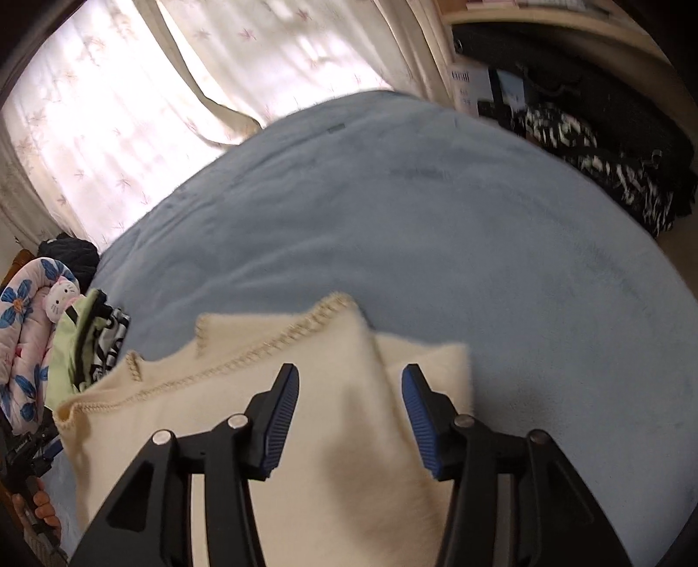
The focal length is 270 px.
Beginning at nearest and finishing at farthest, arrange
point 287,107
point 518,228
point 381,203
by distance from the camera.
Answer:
point 518,228 < point 381,203 < point 287,107

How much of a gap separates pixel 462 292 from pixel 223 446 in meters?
0.200

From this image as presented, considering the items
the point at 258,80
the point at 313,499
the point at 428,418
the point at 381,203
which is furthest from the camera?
the point at 258,80

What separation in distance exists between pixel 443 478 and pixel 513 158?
382 millimetres

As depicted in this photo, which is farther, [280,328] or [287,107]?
[287,107]

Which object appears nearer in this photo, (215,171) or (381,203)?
(381,203)

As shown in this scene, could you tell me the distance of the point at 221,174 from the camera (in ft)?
2.082

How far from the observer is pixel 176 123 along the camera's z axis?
27.09 inches

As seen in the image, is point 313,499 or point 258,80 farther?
point 258,80

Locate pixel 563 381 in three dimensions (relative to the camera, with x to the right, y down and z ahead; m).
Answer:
(0.149, 0.057, 0.137)

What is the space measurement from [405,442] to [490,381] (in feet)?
0.236

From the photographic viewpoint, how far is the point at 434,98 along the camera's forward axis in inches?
30.42

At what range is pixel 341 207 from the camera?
1.093ft

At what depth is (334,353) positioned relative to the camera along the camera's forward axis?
21.2 cm

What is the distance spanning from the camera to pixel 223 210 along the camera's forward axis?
0.466m

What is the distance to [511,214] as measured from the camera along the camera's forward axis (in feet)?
0.757

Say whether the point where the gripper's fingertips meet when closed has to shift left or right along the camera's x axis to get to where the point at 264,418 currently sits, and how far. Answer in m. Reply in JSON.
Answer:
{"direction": "left", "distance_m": 0.029}

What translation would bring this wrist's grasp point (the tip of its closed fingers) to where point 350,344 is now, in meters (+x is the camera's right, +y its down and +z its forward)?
(-0.001, -0.001, 0.083)

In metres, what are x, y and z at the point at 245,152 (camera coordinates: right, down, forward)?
(-0.314, -0.442, 0.671)

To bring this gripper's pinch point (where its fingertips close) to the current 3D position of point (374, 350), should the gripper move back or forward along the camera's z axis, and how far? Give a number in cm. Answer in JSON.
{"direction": "forward", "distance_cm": 7.4}

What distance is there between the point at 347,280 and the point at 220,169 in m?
0.700

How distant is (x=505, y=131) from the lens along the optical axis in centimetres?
32.6

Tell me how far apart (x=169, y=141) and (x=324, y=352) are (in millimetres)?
1090

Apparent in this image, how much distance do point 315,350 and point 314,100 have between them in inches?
39.41

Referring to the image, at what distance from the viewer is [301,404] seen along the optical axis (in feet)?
0.638

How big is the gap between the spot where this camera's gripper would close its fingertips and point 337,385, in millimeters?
72

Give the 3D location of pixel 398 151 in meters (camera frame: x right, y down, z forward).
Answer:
(0.075, -0.232, 0.368)
